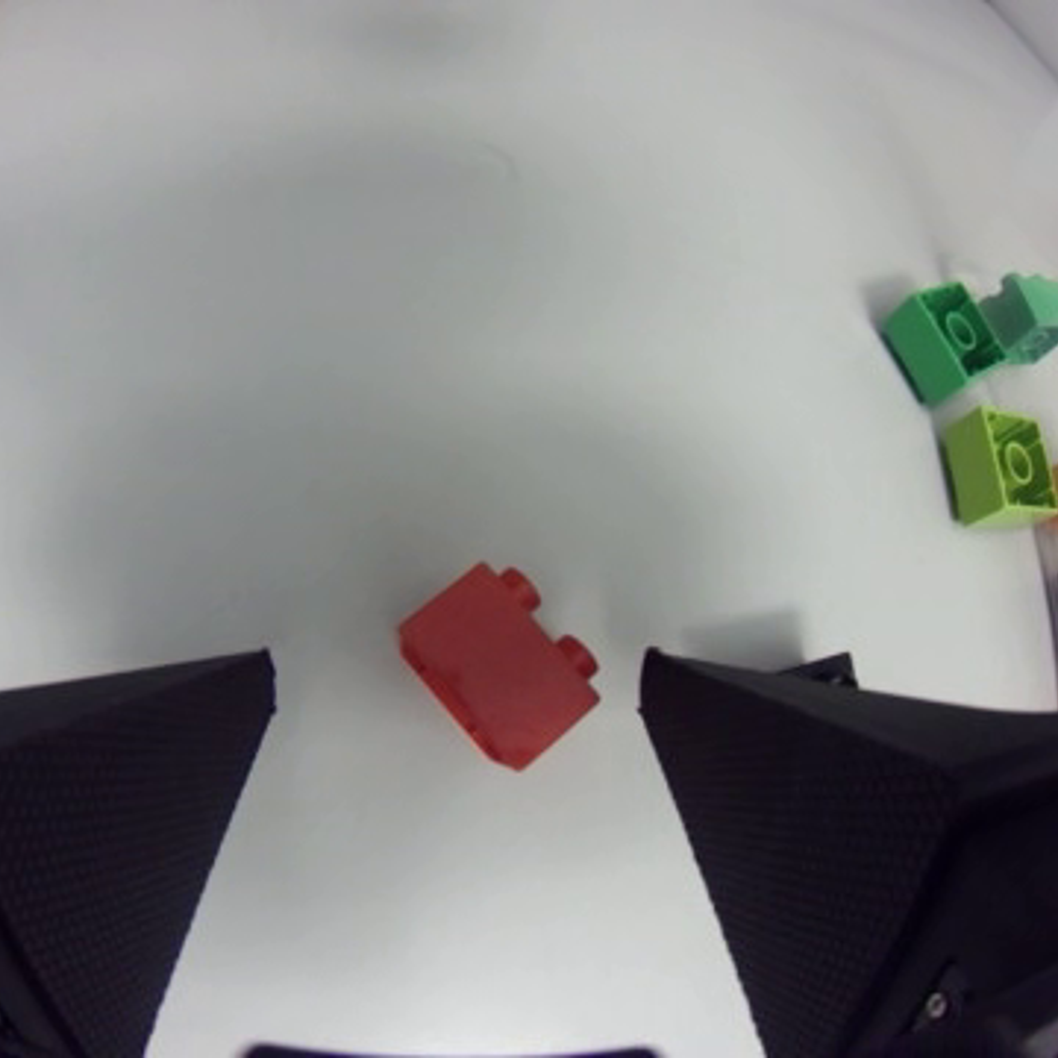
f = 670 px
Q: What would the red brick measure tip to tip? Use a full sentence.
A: Judging from the image, the red brick is about 31 mm long.
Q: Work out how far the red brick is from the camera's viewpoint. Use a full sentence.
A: The range from the camera to the red brick is 107 mm.
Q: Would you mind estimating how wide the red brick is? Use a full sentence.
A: The estimated width of the red brick is 21 mm.
